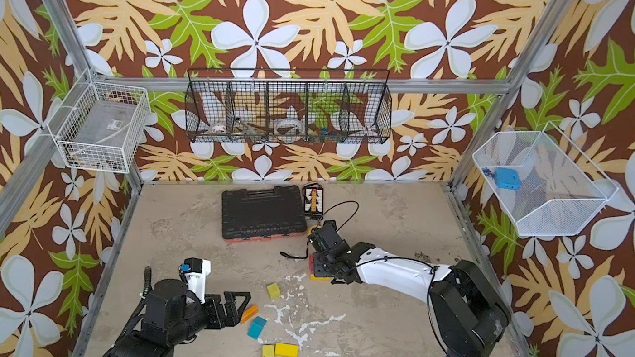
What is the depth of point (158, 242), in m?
1.069
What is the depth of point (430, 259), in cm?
103.0
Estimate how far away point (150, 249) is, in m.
1.064
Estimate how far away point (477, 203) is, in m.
1.133
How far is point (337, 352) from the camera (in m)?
0.850
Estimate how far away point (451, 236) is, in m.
1.083
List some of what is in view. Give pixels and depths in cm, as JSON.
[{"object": "yellow rectangular block", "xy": [290, 350], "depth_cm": 84.4}, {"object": "lime cube block", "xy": [274, 289], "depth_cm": 93.2}, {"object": "orange bar block", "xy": [250, 312], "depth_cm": 89.1}, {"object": "small black bit holder", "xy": [313, 193], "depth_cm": 117.6}, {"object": "teal block", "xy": [257, 324], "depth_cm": 87.3}, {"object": "black tool case", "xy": [276, 212], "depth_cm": 110.1}]
